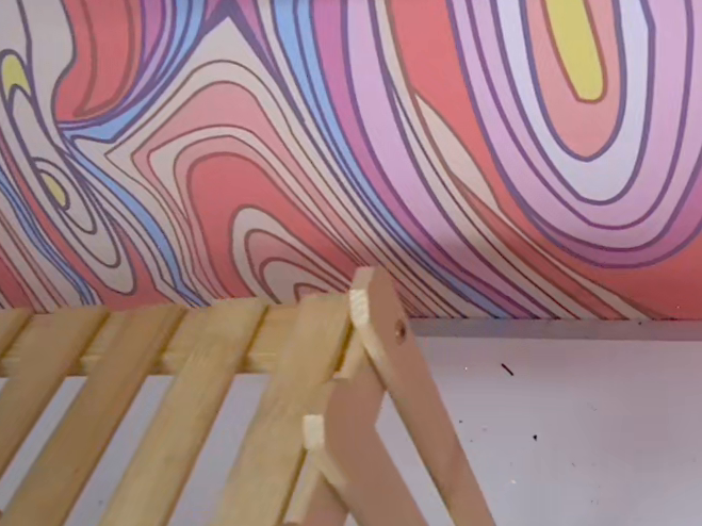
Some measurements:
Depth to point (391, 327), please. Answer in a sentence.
Looking through the camera, point (391, 327) is about 21.9 cm away.

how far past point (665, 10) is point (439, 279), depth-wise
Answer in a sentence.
Behind point (665, 10), at a greater camera distance, sits point (439, 279), by 21.4 cm.

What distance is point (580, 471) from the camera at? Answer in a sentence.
The z-distance from the camera to point (580, 471) is 47.0 cm.

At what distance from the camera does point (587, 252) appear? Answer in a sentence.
Along the camera's viewing axis, point (587, 252) is 54.7 cm out.

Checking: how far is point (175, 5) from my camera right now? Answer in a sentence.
Point (175, 5) appears at a camera distance of 55.3 cm.

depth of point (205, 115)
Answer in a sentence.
In this image, the depth of point (205, 115) is roughly 60.7 cm.

